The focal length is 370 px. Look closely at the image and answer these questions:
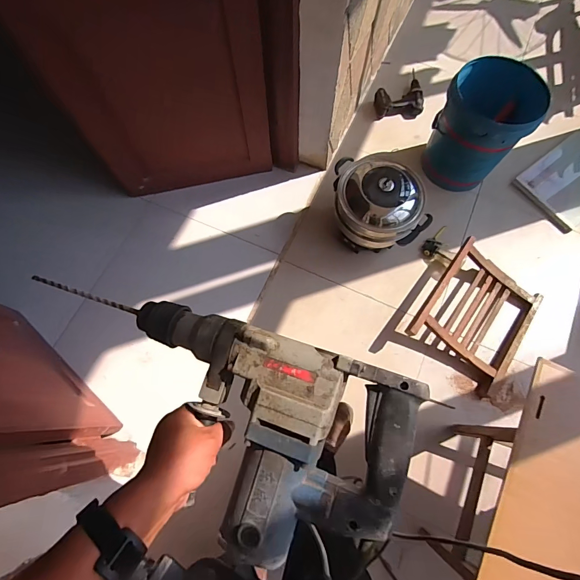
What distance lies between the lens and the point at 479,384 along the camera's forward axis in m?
1.180

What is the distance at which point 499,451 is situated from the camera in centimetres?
99.3

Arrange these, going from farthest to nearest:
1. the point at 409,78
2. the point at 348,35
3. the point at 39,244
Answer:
1. the point at 409,78
2. the point at 39,244
3. the point at 348,35

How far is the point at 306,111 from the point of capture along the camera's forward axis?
4.014 feet

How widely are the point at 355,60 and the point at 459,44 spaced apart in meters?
0.827

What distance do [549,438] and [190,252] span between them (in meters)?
1.191

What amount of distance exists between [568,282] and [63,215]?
1.838 m

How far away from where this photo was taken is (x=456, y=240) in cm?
142.0

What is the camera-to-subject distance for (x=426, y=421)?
47.81 inches

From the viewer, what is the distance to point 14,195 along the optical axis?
4.025 feet

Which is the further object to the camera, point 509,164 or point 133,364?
point 509,164

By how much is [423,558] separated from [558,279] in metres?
1.060

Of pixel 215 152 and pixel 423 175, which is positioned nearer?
pixel 215 152

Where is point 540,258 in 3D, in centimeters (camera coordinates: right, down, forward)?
(95.2, -12.0, 139.6)

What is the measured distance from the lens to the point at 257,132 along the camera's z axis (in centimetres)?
126.6

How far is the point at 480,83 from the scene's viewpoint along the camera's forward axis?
3.978 feet

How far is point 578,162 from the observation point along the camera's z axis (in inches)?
85.05

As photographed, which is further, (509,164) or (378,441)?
(509,164)

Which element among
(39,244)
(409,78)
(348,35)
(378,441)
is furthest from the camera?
(409,78)

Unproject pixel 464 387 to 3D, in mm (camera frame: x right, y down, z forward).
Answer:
(568, 318, 1192)

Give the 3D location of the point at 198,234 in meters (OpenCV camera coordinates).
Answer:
(-0.343, -0.210, 1.383)

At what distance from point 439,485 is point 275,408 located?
3.148 feet

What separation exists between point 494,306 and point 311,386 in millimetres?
1113
